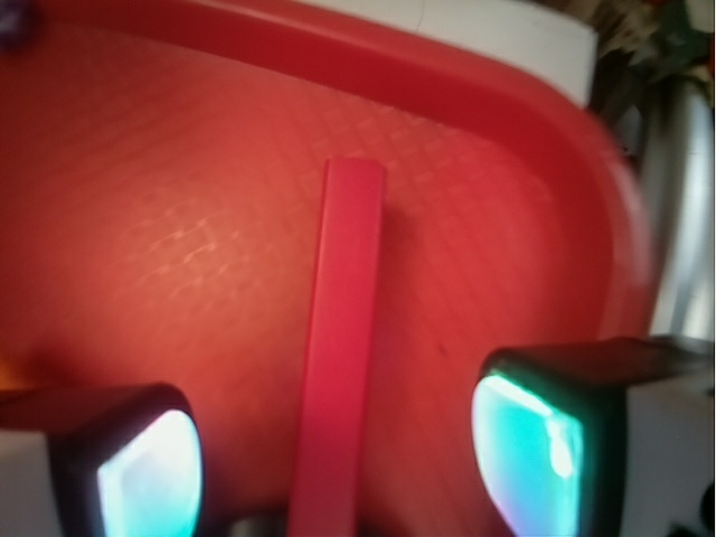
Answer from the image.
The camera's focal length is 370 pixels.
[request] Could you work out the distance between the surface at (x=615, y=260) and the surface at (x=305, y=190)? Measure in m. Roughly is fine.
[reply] Somewhere around 0.09 m.
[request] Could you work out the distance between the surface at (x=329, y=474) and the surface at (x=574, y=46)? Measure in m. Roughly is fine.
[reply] Somewhere around 0.17 m.
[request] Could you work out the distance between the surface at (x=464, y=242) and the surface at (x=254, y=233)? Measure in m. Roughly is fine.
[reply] Somewhere around 0.06 m.
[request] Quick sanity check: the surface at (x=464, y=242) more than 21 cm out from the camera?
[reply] No
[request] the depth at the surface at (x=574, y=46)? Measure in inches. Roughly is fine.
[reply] About 5 in.
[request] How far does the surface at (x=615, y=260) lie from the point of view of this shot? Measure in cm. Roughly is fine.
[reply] About 10 cm.
